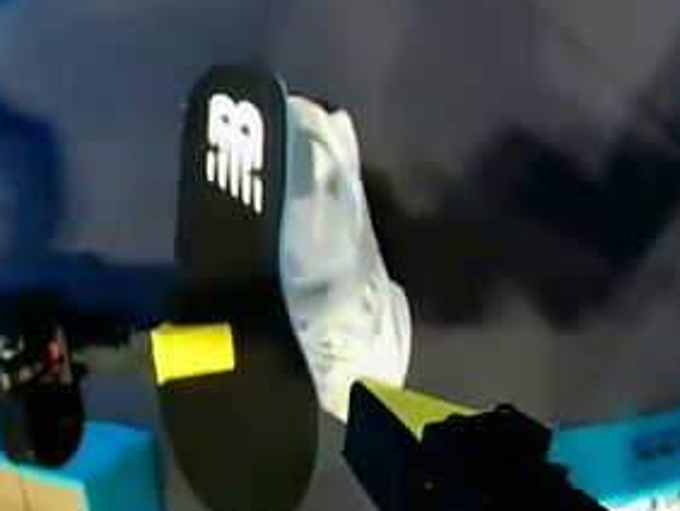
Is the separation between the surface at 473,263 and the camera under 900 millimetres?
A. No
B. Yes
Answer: B. Yes
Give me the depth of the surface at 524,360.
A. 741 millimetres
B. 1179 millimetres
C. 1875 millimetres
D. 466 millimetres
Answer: D. 466 millimetres
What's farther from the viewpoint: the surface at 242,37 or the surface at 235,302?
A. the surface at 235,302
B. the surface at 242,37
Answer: B. the surface at 242,37
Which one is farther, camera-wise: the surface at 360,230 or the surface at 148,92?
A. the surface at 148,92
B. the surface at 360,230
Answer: A. the surface at 148,92
